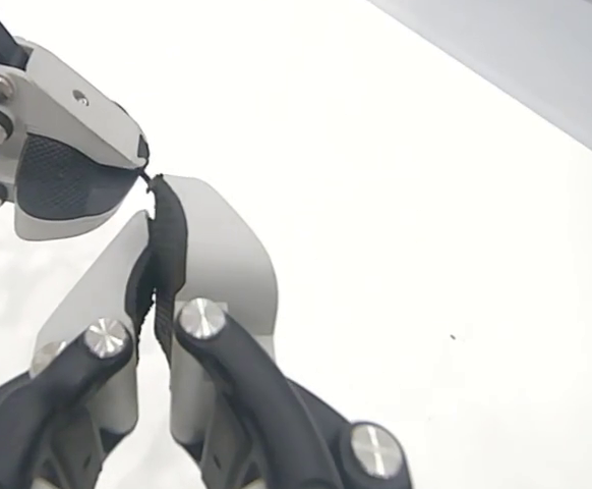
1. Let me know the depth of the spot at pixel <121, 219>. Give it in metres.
0.283 m
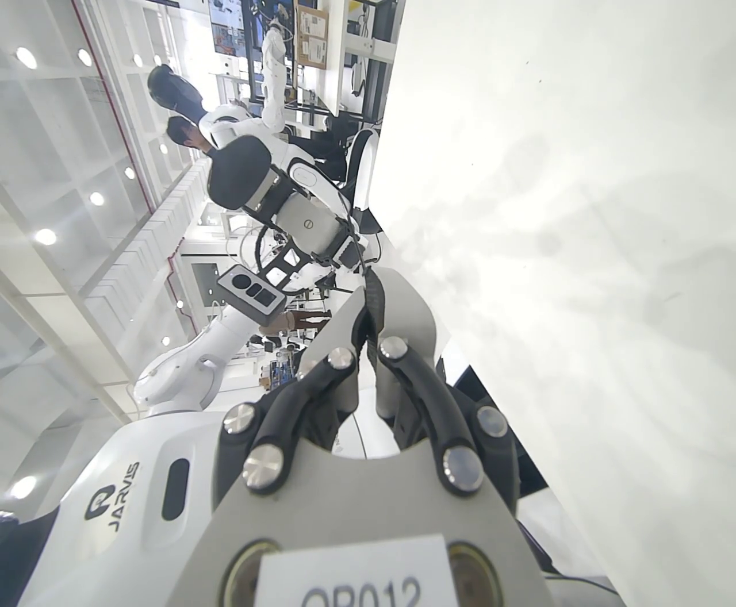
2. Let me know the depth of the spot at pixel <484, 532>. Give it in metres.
0.050 m
